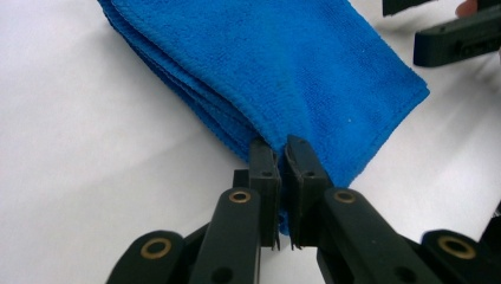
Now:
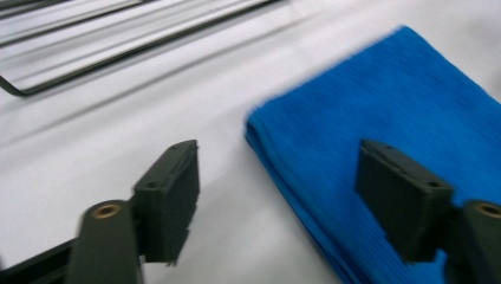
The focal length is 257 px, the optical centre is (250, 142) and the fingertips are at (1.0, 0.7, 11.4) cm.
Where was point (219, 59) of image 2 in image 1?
out of view
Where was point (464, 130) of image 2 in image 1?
[323, 31]
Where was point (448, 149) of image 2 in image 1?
[304, 43]
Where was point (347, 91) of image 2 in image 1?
out of view
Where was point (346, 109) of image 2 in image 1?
out of view
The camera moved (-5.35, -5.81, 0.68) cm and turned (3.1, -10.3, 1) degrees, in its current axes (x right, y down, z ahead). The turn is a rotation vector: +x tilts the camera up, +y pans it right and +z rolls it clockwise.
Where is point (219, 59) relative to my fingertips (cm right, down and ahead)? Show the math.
Match in image 1: out of view, so can't triangulate
Depth ≈ 17.2 cm
Right of the camera = (x − centre x) × depth / focal length = (219 − 250) × 17.2 / 257 = -2.1 cm
Down from the camera = (y − centre y) × depth / focal length = (59 − 142) × 17.2 / 257 = -5.6 cm
From the fingertips = (right, down, depth) − fingertips = (-2.1, -5.6, 17.2) − (1.0, 0.7, 11.4) = (-3.1, -6.3, 5.8) cm
If I closed now, would that point be between the fingertips? no
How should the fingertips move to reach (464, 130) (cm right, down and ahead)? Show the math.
Match in image 1: (323, 31)
Lens distortion: small
Without the rotation = (323, 31) rotated by (-3.1, 10.3, -1) degrees = (372, 38)
Shift in x = 372 − 464 = -92 px
Pixels from centre = 372 − 250 = 122 px
Depth = (focal length × move right − pixels from centre × move ahead) / shift = (257 × (-5.35) − 122 × 0.68) / (-92) = (-1374.95 − 82.96) / (-92) = -1457.91 / (-92) = 15.8 cm
Right of the camera = (x − centre x) × depth / focal length = (464 − 250) × 15.8 / 257 = 13.2 cm
Down from the camera = (y − centre y) × depth / focal length = (130 − 142) × 15.8 / 257 = -0.7 cm
From the fingertips = (right, down, depth) − fingertips = (13.2, -0.7, 15.8) − (1.0, 0.7, 11.4) = (12.2, -1.4, 4.4) cm
If I closed now, would that point be between the fingertips? no
